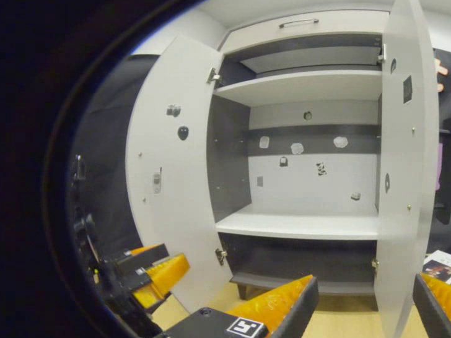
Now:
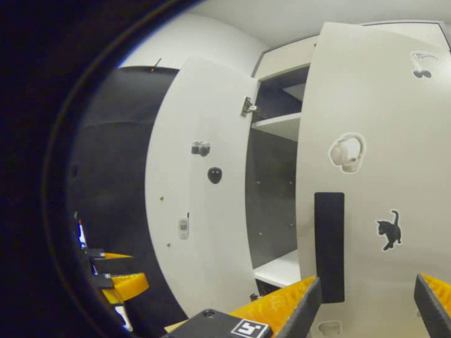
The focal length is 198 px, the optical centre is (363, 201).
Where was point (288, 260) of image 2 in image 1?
[245, 213]
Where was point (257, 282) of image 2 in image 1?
[219, 234]
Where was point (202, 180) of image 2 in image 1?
[173, 137]
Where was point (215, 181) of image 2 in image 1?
[183, 138]
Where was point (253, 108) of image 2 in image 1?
[217, 76]
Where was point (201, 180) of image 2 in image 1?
[172, 137]
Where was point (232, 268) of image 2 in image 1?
[197, 221]
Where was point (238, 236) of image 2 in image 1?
[201, 190]
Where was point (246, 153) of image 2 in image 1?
[208, 115]
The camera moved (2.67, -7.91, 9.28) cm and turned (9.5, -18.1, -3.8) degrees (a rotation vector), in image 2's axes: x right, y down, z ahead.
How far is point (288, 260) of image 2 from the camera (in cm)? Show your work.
Same point in image 1: (245, 213)
Lens distortion: too large to triangulate
Estimated depth ≈ 58.0 cm
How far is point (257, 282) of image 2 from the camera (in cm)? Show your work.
Same point in image 1: (219, 234)
Lens distortion: too large to triangulate
Estimated depth ≈ 46.2 cm
